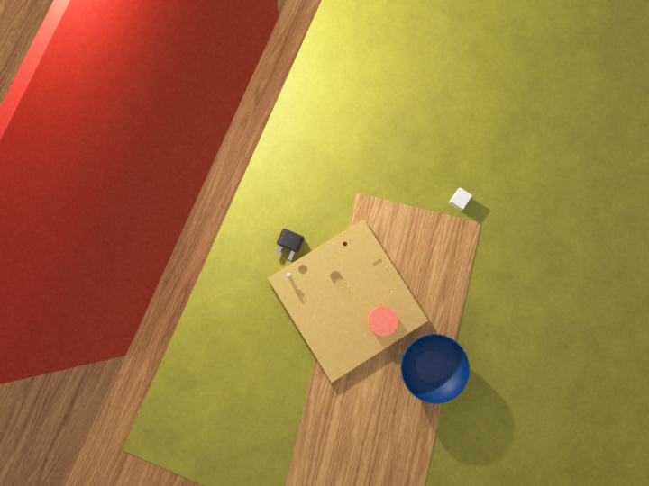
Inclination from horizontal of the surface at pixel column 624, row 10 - 0°
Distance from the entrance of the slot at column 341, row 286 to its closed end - 8mm
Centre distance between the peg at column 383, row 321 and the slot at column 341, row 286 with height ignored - 88mm
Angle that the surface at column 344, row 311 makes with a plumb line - 90°
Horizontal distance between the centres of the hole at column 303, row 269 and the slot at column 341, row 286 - 69mm
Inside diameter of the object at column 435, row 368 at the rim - 106mm
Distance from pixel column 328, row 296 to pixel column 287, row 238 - 116mm
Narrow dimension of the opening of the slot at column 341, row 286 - 17mm
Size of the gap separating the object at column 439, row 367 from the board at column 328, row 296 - 20mm
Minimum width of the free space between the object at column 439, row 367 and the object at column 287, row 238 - 235mm
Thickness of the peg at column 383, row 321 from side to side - 47mm
